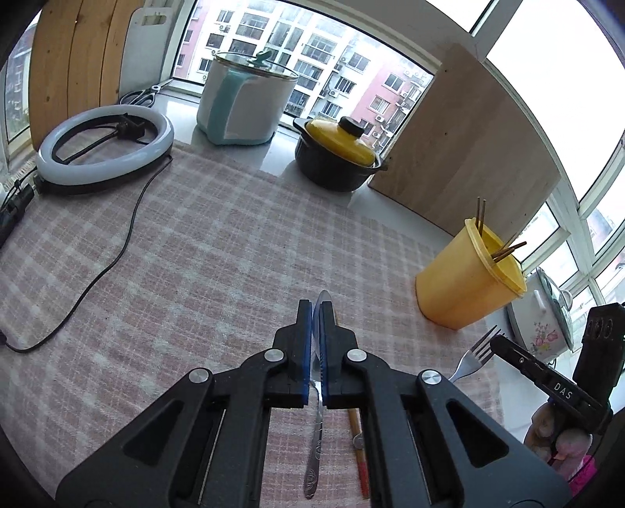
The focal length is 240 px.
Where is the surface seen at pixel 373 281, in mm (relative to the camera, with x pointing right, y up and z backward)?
(85, -49, -331)

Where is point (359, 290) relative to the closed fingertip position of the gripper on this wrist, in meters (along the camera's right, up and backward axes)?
(0.060, -0.023, -0.176)

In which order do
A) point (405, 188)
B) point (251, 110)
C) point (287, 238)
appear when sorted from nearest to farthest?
point (287, 238) → point (251, 110) → point (405, 188)

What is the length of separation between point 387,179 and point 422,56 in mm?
313

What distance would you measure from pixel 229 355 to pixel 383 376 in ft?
0.54

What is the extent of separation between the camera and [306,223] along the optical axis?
13.55 inches

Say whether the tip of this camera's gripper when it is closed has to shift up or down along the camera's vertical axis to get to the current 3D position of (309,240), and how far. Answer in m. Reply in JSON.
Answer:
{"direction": "up", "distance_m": 0.044}

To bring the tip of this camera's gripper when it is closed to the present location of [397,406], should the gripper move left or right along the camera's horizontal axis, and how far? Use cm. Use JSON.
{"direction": "right", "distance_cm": 2.4}

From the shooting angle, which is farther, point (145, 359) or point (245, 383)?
point (145, 359)

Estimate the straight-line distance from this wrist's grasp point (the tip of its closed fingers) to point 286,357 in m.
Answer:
0.05

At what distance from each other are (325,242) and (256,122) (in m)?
0.25

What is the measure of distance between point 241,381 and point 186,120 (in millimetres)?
502

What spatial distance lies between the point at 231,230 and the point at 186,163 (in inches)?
5.80

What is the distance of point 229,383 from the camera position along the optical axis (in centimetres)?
6.8

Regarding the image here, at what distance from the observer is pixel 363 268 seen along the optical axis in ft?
1.11

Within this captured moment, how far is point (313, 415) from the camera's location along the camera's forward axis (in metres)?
0.18

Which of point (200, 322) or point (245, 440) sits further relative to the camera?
point (200, 322)

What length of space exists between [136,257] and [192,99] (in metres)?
0.48

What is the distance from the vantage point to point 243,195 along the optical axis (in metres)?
0.32

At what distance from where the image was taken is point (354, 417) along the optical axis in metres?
0.19

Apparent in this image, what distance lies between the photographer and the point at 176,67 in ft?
1.44

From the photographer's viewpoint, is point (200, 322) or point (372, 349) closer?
point (200, 322)

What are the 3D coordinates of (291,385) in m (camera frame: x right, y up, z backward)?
(-0.007, -0.045, -0.069)

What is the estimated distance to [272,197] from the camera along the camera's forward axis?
0.35 metres

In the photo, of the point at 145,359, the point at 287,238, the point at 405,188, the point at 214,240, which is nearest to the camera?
the point at 145,359

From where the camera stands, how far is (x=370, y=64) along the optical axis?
44.3 cm

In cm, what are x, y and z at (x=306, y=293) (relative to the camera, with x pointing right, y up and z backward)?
(-0.8, -5.3, -26.9)
